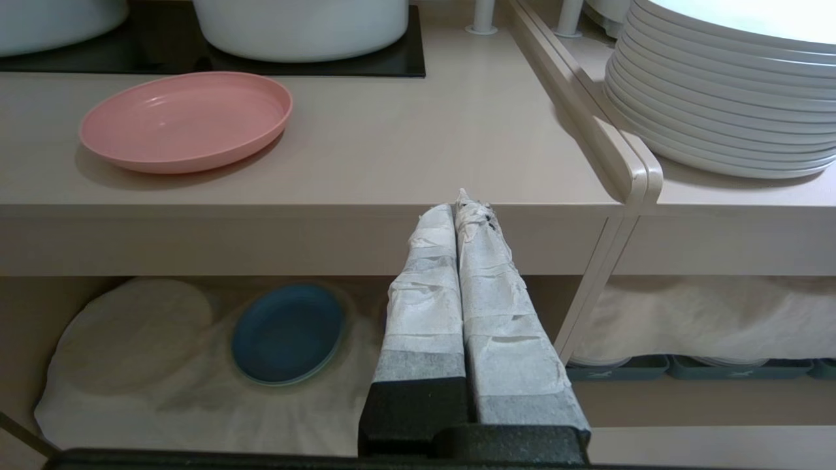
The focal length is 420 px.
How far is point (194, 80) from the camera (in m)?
0.473
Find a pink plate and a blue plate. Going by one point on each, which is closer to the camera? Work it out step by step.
Pink plate: pixel (186, 120), depth ≈ 43.7 cm
Blue plate: pixel (287, 333), depth ≈ 72.7 cm
Compare the depths: 43.7 < 72.7
Answer: pink plate
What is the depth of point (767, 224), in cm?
38.2
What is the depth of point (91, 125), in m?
0.391
